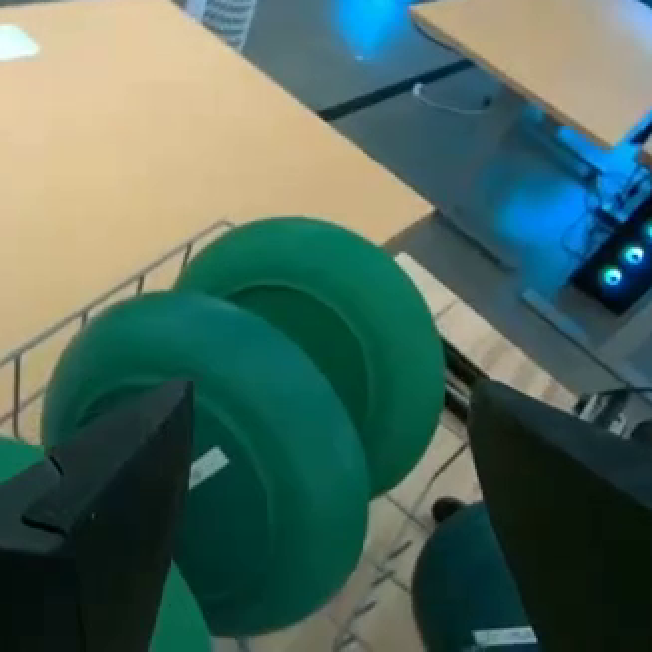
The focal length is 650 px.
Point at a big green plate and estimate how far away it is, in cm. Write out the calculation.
Position in the image: (278, 499)
Opposite edges: (101, 316), (340, 583)
Size in the image = sqrt((340 - 101)^2 + (583 - 316)^2) = 358 px
Physical size ≈ 22.6 cm
Distance from the camera = focal length * physical size / size in the image = 650 * 22.6 / 358 = 41.0 cm
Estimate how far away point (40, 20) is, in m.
1.079
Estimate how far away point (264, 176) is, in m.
0.989
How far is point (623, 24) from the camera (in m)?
2.591
